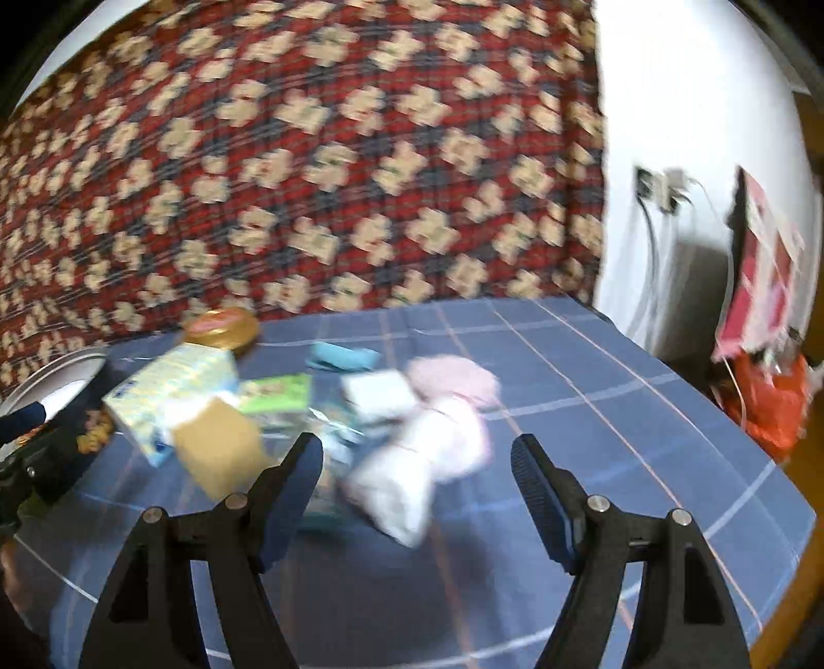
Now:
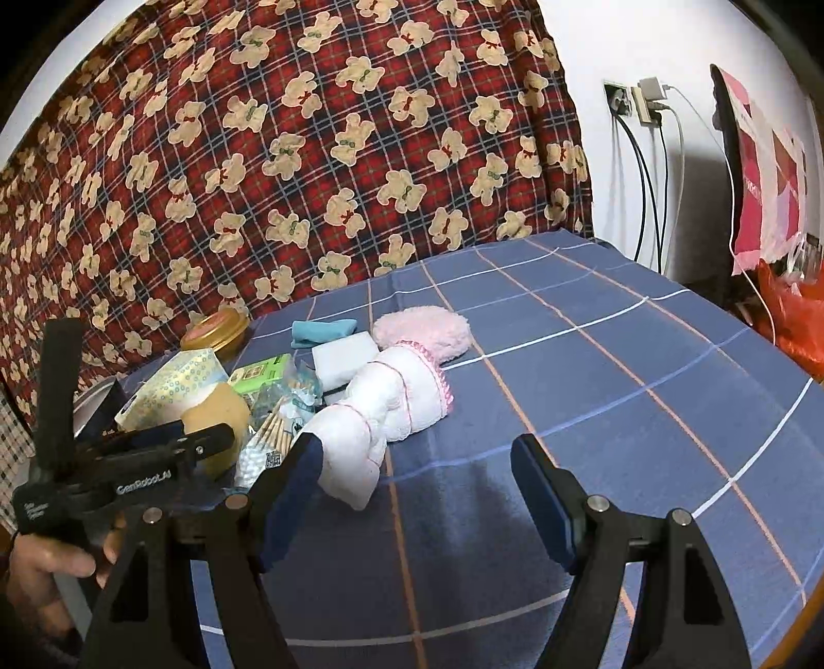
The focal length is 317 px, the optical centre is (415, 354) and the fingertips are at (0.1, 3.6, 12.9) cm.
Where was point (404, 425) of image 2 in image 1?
[450, 470]
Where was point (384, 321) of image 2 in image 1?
[419, 364]
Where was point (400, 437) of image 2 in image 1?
[446, 480]
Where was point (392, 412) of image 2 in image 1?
[444, 458]
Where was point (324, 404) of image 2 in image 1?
[367, 441]
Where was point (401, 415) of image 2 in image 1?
[450, 461]
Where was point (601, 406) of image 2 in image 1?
[605, 470]
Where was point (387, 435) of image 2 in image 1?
[437, 478]
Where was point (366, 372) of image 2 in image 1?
[427, 420]
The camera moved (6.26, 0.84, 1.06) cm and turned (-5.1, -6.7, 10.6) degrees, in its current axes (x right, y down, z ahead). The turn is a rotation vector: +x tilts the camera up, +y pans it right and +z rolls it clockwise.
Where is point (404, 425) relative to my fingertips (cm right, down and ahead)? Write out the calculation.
Match in image 1: (450, 470)
Lens distortion: small
Without the rotation = (450, 470) rotated by (5.1, 6.7, -10.6) degrees = (505, 430)
Shift in x = 505 − 404 = 101 px
Pixels from centre = 505 − 415 = 90 px
Depth = (focal length × move right − pixels from centre × move ahead) / shift = (317 × 6.26 − 90 × 1.06) / 101 = (1984.42 − 95.4) / 101 = 1889.02 / 101 = 18.7 cm
Right of the camera = (x − centre x) × depth / focal length = (404 − 415) × 18.7 / 317 = -0.6 cm
Down from the camera = (y − centre y) × depth / focal length = (425 − 354) × 18.7 / 317 = 4.2 cm
Offset = (right, down, depth) − fingertips = (-0.6, 4.2, 18.7) − (0.1, 3.6, 12.9) = (-0.7, 0.6, 5.8) cm
Is that point where the fingertips would close? no
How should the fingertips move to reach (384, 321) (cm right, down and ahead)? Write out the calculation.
Match in image 1: (419, 364)
Lens distortion: small
Without the rotation = (419, 364) rotated by (5.1, 6.7, -10.6) degrees = (455, 331)
Shift in x = 455 − 384 = 71 px
Pixels from centre = 455 − 415 = 40 px
Depth = (focal length × move right − pixels from centre × move ahead) / shift = (317 × 6.26 − 40 × 1.06) / 71 = (1984.42 − 42.4) / 71 = 1942.02 / 71 = 27.4 cm
Right of the camera = (x − centre x) × depth / focal length = (384 − 415) × 27.4 / 317 = -2.7 cm
Down from the camera = (y − centre y) × depth / focal length = (321 − 354) × 27.4 / 317 = -2.9 cm
Offset = (right, down, depth) − fingertips = (-2.7, -2.9, 27.4) − (0.1, 3.6, 12.9) = (-2.8, -6.5, 14.5) cm
Is that point where the fingertips would close? no
